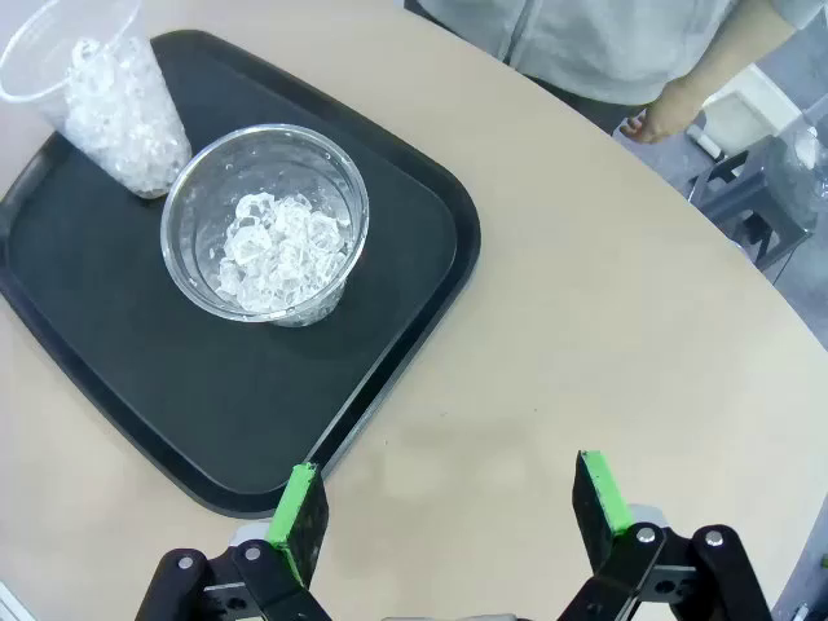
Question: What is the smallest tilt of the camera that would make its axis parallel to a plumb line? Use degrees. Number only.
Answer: 14

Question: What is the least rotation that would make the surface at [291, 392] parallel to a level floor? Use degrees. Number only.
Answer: 0

